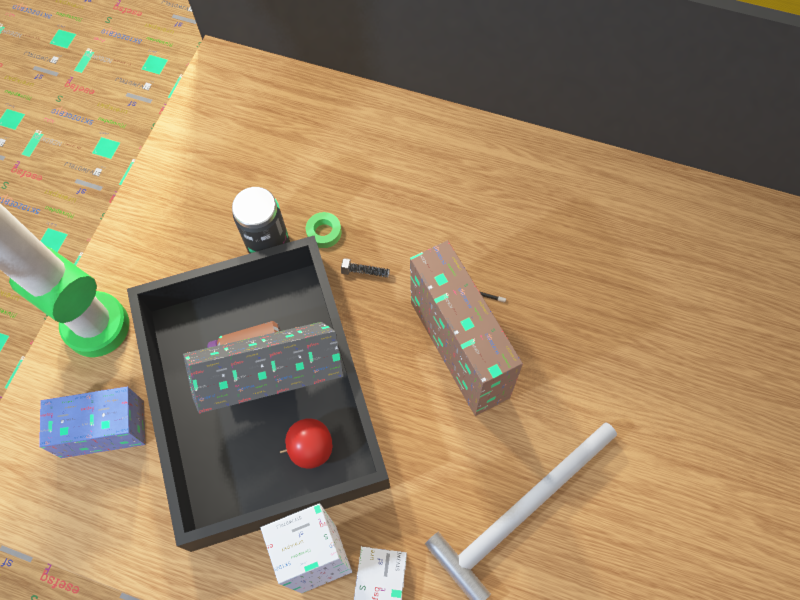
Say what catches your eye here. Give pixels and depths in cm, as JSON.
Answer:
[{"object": "box", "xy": [463, 328], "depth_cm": 109.3}]

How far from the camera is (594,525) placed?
1148 millimetres

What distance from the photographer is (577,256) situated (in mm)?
1318

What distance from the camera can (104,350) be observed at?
1.250 m

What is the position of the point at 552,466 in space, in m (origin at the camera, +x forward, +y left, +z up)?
(1.183, -0.226, -0.247)

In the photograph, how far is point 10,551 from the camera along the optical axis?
6.230 ft

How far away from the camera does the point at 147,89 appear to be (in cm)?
242.5

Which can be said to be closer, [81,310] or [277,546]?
[277,546]

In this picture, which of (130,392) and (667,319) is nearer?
(130,392)

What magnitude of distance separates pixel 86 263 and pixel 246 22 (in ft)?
1.692

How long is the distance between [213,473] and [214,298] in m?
0.285

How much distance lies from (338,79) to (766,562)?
1057mm

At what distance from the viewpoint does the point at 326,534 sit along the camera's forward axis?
3.138 ft

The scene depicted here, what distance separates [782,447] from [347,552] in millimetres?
660

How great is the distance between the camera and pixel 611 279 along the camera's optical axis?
51.19 inches

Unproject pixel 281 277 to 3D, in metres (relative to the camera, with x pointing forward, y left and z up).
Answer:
(1.312, 0.195, 0.037)

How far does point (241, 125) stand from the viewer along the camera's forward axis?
143.6 centimetres

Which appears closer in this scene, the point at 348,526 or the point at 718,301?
the point at 348,526
